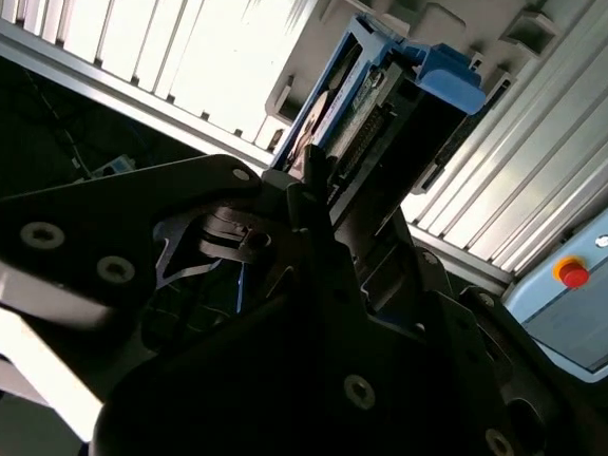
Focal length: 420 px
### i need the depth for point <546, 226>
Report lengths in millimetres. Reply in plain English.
Point <546, 226> sits 510 mm from the camera.

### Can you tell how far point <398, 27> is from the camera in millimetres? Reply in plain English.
From where the picture was taken, point <398, 27> is about 392 mm away.

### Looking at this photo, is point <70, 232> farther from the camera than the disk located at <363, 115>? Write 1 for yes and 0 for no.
0

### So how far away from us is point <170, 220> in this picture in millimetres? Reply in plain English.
Point <170, 220> appears at a camera distance of 91 mm.

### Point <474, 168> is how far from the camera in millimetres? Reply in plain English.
The distance from the camera to point <474, 168> comes out to 475 mm.

